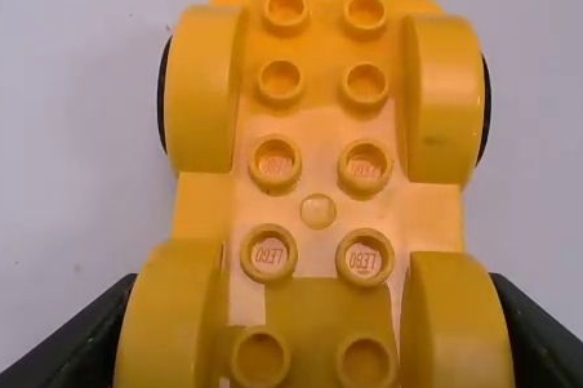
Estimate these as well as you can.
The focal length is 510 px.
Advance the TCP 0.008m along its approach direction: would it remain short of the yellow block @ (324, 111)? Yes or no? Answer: Yes.
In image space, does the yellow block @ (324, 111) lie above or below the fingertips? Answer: Above.
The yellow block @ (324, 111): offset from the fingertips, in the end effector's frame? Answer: 0.004m to the right / 0.032m up / 0.018m forward.
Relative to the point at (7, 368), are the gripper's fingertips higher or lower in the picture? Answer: Higher.
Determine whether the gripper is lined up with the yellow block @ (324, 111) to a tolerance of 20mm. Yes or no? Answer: No.
